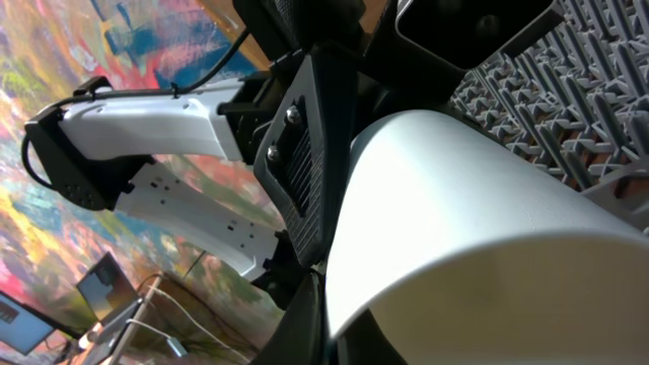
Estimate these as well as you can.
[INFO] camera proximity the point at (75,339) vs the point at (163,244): point at (163,244)
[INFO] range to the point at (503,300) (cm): 11
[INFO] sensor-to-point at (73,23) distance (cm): 89
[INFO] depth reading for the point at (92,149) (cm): 32
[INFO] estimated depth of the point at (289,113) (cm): 13
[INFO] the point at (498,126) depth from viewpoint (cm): 49
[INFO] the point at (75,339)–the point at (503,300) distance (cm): 234
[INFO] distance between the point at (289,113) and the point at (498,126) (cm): 46
